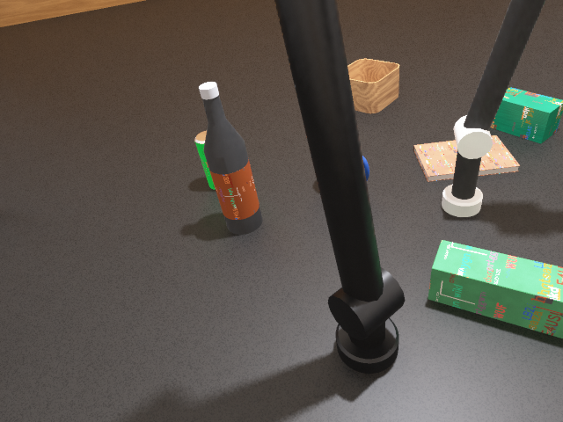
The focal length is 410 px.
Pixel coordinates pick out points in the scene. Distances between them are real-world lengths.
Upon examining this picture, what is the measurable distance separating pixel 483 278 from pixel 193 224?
568 millimetres

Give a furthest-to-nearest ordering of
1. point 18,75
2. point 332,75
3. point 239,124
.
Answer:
point 18,75
point 239,124
point 332,75

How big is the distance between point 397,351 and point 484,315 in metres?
0.15

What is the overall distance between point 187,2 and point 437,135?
2.13 meters

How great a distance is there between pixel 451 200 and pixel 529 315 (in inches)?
10.22

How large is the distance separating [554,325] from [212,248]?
22.74 inches

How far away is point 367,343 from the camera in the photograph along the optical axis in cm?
56.0

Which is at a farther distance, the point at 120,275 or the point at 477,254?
the point at 120,275

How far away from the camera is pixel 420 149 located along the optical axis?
3.130ft

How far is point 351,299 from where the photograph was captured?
20.07 inches

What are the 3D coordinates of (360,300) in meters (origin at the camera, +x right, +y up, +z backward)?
(0.097, -0.109, -0.509)

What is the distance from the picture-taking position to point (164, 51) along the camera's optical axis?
1863mm

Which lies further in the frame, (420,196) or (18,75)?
(18,75)

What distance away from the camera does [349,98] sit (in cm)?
38.7

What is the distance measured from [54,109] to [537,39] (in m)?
1.69

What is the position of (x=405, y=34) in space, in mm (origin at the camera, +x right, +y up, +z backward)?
(472, 669, -1573)

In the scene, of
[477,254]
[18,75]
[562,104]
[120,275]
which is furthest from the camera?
[18,75]

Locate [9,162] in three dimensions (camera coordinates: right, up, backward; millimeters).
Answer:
(-818, 147, -1246)

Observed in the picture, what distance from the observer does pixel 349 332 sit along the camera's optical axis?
1.782 feet

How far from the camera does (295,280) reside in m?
0.73

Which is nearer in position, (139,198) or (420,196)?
(420,196)

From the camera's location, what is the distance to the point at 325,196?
442mm

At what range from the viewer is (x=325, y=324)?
650 millimetres
